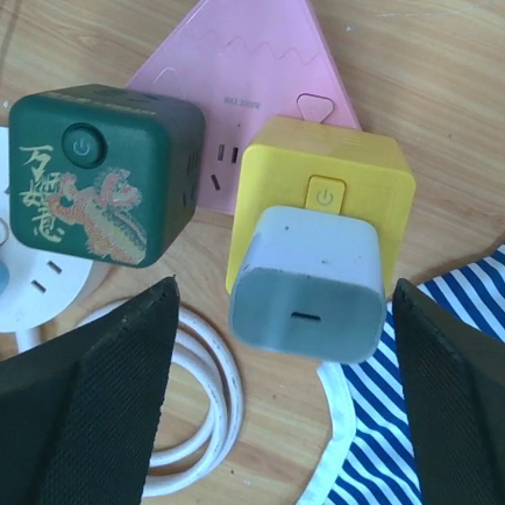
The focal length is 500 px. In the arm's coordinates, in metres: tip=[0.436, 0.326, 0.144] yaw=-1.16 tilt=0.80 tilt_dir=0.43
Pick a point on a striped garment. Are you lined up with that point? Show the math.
Striped garment: pixel (503, 294)
Where the gripper would land if lowered straight down: (284, 288)
Error right in the image: about 0.102 m
Error up in the image: about -0.024 m
Image right, in the arm's axes = (cos(yaw), sin(yaw)) = (cos(-1.16), sin(-1.16)) = (0.399, -0.917)
Image up, in the arm's axes = (-sin(yaw), cos(yaw)) = (0.917, 0.399)
Move = error right * image right + error up * image up = 0.102 * (0.399, -0.917) + (-0.024) * (0.917, 0.399) = (0.019, -0.103) m
New position = tip + move = (0.436, 0.326) + (0.019, -0.103) = (0.455, 0.223) m
Distance to move = sqrt(0.019^2 + (-0.103)^2) = 0.105 m
Lined up (within 0.02 m)? 0.105 >= 0.02, so no
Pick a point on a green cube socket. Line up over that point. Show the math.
Green cube socket: pixel (105, 143)
Where the gripper would land if lowered straight down: (284, 288)
Error right in the image: about -0.062 m
Error up in the image: about 0.045 m
Image right, in the arm's axes = (cos(yaw), sin(yaw)) = (cos(-1.16), sin(-1.16)) = (0.399, -0.917)
Image up, in the arm's axes = (-sin(yaw), cos(yaw)) = (0.917, 0.399)
Move = error right * image right + error up * image up = -0.062 * (0.399, -0.917) + 0.045 * (0.917, 0.399) = (0.017, 0.075) m
New position = tip + move = (0.436, 0.326) + (0.017, 0.075) = (0.453, 0.401) m
Distance to move = sqrt(0.017^2 + 0.075^2) = 0.077 m
Lined up before moving (within 0.02 m)? 0.077 >= 0.02, so no
